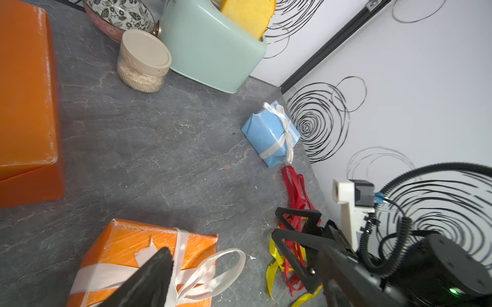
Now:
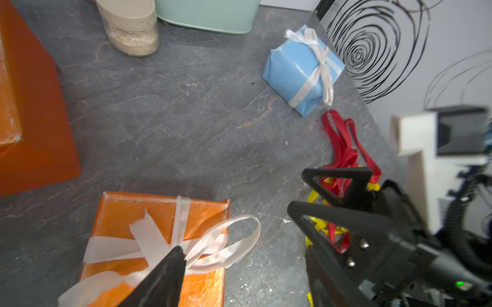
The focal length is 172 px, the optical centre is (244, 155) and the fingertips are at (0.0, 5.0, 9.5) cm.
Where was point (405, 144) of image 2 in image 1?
[340, 198]
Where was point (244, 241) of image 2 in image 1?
[229, 272]
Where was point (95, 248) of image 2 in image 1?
[99, 275]
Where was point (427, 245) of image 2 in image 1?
[352, 257]
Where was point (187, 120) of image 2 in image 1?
[178, 156]
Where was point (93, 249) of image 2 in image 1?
[97, 276]
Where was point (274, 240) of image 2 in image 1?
[241, 275]
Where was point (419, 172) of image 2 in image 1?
[347, 214]
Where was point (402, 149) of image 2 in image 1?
[339, 200]
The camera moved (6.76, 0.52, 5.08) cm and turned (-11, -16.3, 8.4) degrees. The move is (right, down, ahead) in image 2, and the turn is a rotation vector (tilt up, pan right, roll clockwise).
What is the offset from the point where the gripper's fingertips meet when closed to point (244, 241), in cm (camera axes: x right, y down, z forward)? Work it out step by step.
In image 1: (229, 272)
Lens distortion: small
Corrected for the turn = (229, 272) rotated by (11, 16.3, -8.4) degrees = (291, 229)
Parallax in x = 291 − 244 = 47 px
Pixels from centre = 291 − 244 = 47 px
Depth = (focal length × move right − pixels from centre × move ahead) / parallax = (172 × 6.76 − 47 × 5.08) / 47 = (1162.72 − 238.76) / 47 = 923.96 / 47 = 19.7 cm
Right of the camera ≈ 0.1 cm
Down from the camera ≈ 9.2 cm
From the fingertips = (right, down, depth) − fingertips = (0.1, 9.2, 19.7) − (0.0, 5.0, 9.5) = (0.1, 4.2, 10.2) cm
Between the fingers? no
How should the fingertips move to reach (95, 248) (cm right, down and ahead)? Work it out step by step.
In image 1: (99, 275)
Lens distortion: small
Corrected for the turn = (99, 275) rotated by (11, 16.3, -8.4) degrees = (189, 230)
Parallax in x = 189 − 95 = 94 px
Pixels from centre = 189 − 244 = -55 px
Depth = (focal length × move right − pixels from centre × move ahead) / parallax = (172 × 6.76 − (-55) × 5.08) / 94 = (1162.72 − (-279.4)) / 94 = 1442.12 / 94 = 15.3 cm
Right of the camera ≈ -13.3 cm
Down from the camera ≈ 7.8 cm
From the fingertips = (right, down, depth) − fingertips = (-13.3, 7.8, 15.3) − (0.0, 5.0, 9.5) = (-13.3, 2.8, 5.8) cm
Between the fingers? no
